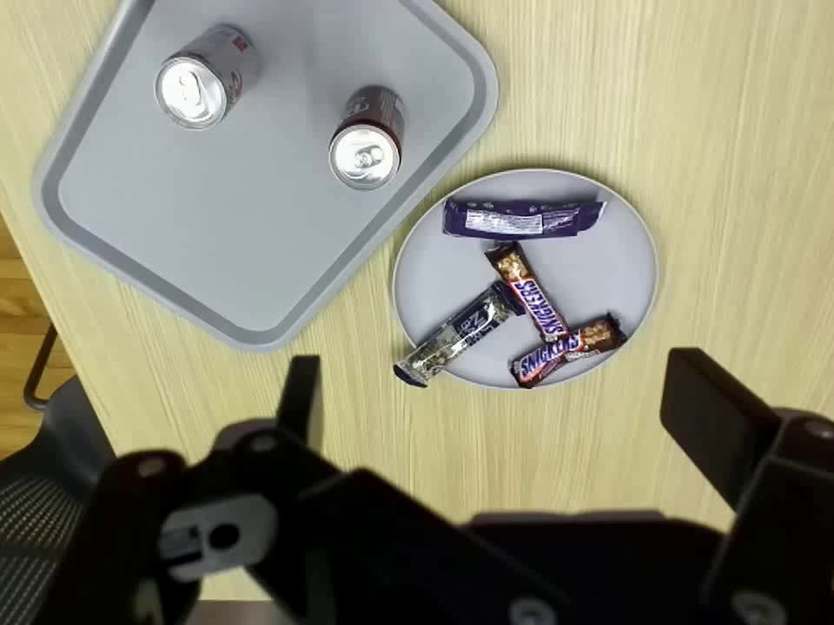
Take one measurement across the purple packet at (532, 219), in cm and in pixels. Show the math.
Actual span ~ 14.3 cm
Opposite edges: (443, 217), (596, 221)
Apparent span = sqrt((596 - 443)**2 + (221 - 217)**2) = 153 px
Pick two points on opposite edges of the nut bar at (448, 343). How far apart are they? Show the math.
Actual span ~ 15.4 cm
Opposite edges: (401, 379), (513, 295)
Apparent span = sqrt((513 - 401)**2 + (379 - 295)**2) = 140 px
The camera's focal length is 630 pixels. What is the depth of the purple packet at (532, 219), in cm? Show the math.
Distance from the camera = focal length * actual span / apparent span = 630 * 14.3 / 153 = 58.9 cm
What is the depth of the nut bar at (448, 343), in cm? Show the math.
Distance from the camera = focal length * actual span / apparent span = 630 * 15.4 / 140 = 69.3 cm
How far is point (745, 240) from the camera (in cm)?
61.5
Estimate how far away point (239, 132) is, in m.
0.59
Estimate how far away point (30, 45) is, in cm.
56.6
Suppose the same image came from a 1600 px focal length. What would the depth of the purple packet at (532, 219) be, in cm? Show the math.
Distance from the camera = focal length * actual span / apparent span = 1600 * 14.3 / 153 = 149.5 cm
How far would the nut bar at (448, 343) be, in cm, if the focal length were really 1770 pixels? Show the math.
Distance from the camera = focal length * actual span / apparent span = 1770 * 15.4 / 140 = 194.7 cm
